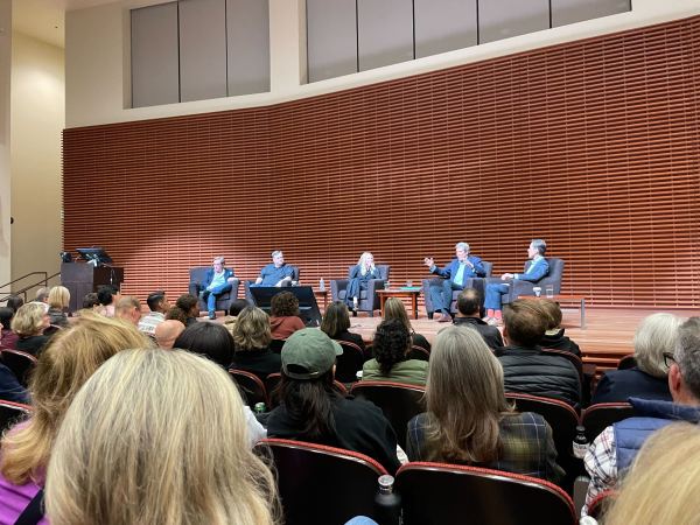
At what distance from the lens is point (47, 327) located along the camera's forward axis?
400cm

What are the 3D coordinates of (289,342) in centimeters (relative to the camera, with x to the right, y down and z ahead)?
(-21, 28, 186)

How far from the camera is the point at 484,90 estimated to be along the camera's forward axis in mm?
8867

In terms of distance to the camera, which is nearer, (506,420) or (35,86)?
(506,420)

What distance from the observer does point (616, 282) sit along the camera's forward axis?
8.02 metres

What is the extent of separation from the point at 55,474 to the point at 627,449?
49.3 inches

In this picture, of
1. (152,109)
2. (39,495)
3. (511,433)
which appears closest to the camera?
(39,495)

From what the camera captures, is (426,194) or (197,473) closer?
(197,473)

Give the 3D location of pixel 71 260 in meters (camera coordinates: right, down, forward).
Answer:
(-5.68, -0.04, 10.77)

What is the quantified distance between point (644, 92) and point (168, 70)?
368 inches

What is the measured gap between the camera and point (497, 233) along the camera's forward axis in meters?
8.86

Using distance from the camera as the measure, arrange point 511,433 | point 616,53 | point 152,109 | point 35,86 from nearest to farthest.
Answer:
point 511,433 → point 616,53 → point 152,109 → point 35,86

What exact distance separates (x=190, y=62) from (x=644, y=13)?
8640mm

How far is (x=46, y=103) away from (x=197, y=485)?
1594 cm

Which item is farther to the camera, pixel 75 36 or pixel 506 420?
pixel 75 36

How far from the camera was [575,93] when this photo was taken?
8.23m

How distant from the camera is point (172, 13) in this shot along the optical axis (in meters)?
11.6

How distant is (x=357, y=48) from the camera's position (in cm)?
1000

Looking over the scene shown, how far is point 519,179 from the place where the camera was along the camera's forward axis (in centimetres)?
867

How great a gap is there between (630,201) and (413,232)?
11.4ft

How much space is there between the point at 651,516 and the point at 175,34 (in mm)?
12924

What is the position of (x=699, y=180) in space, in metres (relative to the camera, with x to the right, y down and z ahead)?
(4.93, -1.16, 7.45)

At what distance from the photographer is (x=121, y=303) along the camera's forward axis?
4.29 metres
